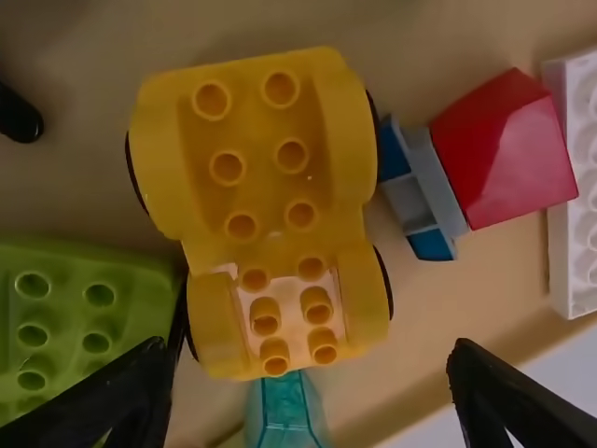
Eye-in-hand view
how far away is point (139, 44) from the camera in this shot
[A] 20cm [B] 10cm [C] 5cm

B

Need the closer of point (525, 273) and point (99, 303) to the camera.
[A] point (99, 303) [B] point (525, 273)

A

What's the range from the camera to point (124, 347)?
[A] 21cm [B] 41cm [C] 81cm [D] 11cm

D

